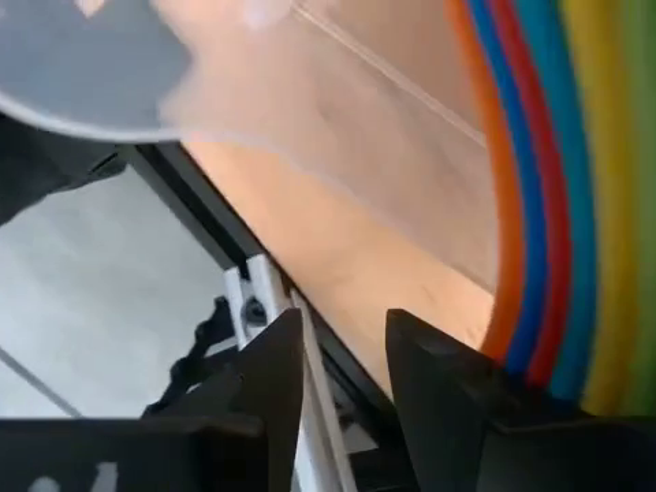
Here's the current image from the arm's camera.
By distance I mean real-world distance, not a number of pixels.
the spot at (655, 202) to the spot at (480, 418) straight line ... 0.048 m
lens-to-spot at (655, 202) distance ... 0.076 m
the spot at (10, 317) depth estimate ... 1.577 m
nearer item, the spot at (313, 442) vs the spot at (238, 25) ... the spot at (238, 25)
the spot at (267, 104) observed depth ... 0.113 m
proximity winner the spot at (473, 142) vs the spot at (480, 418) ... the spot at (480, 418)
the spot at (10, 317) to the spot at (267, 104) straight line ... 1.892 m
